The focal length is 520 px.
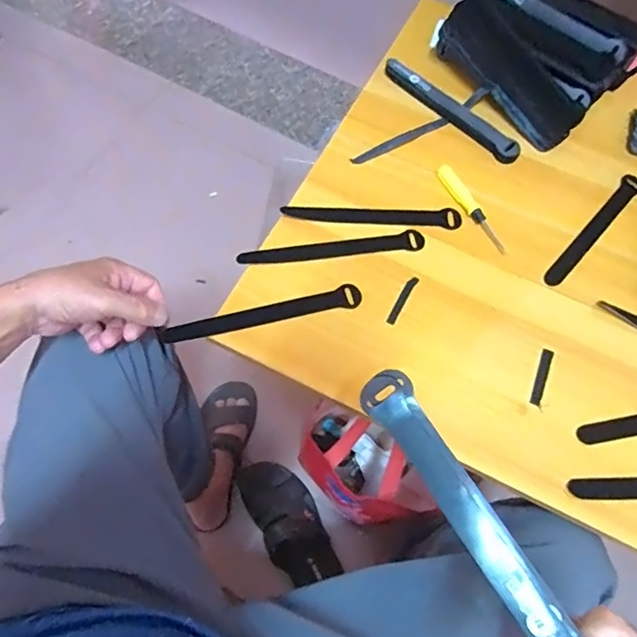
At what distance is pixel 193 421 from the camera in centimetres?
68.7

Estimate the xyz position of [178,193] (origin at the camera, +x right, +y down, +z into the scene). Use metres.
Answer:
(-0.324, -0.289, 1.199)

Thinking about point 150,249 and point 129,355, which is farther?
point 150,249

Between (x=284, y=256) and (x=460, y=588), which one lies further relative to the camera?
(x=284, y=256)

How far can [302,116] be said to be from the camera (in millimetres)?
1288

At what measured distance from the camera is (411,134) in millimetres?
621

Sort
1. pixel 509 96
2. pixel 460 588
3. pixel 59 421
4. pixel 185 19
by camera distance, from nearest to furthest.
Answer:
pixel 460 588 → pixel 59 421 → pixel 509 96 → pixel 185 19

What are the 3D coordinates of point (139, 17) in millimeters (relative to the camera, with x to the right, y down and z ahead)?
(-473, -798, 1371)

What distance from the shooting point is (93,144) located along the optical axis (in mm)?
1241

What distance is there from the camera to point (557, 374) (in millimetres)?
510

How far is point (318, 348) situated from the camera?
50.5 cm

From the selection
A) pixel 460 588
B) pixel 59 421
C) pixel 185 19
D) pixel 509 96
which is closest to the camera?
pixel 460 588

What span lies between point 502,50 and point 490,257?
26.3cm

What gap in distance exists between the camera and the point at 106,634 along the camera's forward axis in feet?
1.23

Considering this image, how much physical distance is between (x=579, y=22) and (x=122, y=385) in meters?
0.67

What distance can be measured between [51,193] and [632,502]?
122.1cm

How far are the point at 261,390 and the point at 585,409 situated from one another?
0.60 metres

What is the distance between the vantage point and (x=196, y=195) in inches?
46.93

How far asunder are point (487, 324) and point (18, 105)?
127.1 cm

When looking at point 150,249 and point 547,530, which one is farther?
point 150,249

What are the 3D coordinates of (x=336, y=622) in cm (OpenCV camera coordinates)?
(1.7, 28.8, 49.1)

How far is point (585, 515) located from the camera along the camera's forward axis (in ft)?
1.50

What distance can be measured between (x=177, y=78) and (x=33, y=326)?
1068 millimetres
